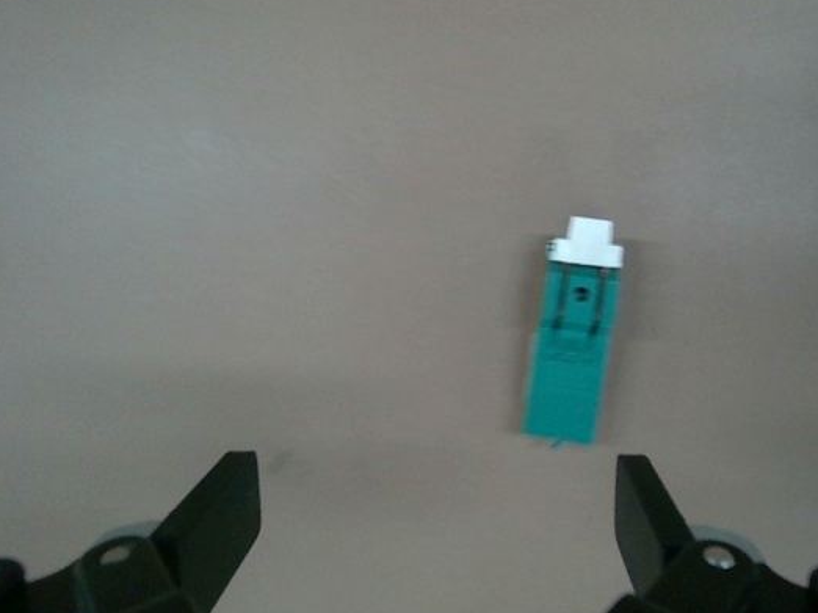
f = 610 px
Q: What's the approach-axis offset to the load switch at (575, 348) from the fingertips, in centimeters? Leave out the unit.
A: 19.5
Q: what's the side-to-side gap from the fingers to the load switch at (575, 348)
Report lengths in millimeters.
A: right 69
